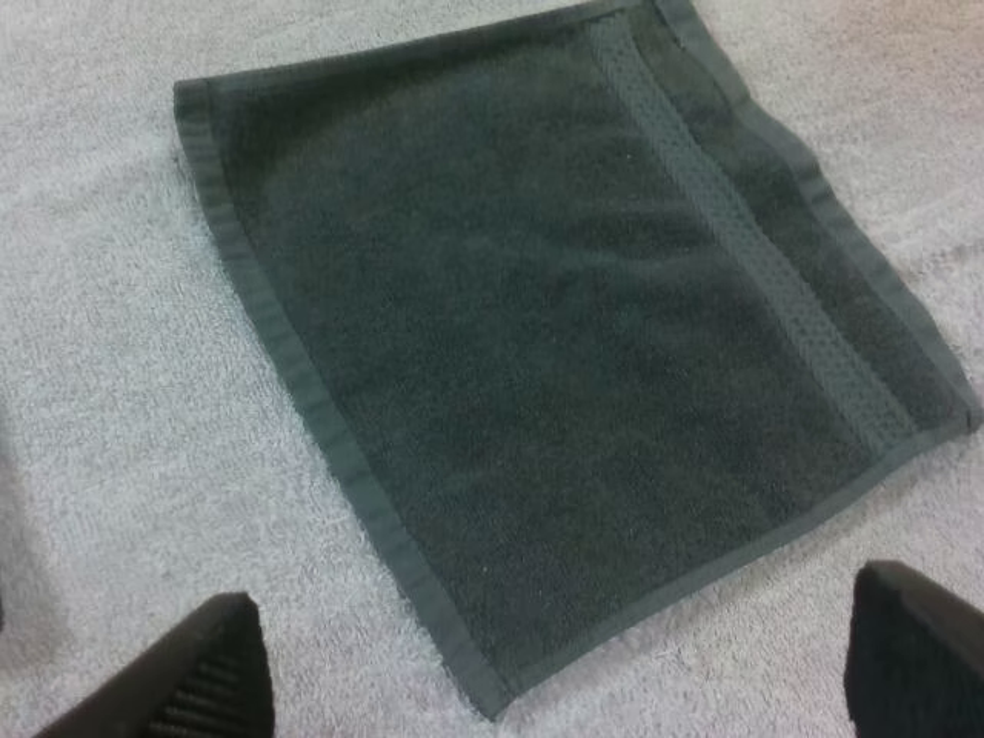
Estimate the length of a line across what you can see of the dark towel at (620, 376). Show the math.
Actual size ≈ 26.8 cm
Edges: (422, 42), (733, 567)
Size in pixels = √((733 - 422)² + (567 - 42)²) = 610 px
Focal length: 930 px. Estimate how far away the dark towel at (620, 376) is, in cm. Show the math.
Distance from the camera = focal length · actual size / size in pixels = 930 · 26.8 / 610 = 40.9 cm
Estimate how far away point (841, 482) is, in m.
0.382
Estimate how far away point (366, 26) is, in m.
0.429
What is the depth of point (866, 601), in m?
0.091
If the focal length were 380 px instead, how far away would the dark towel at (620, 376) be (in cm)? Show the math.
Distance from the camera = focal length · actual size / size in pixels = 380 · 26.8 / 610 = 16.7 cm
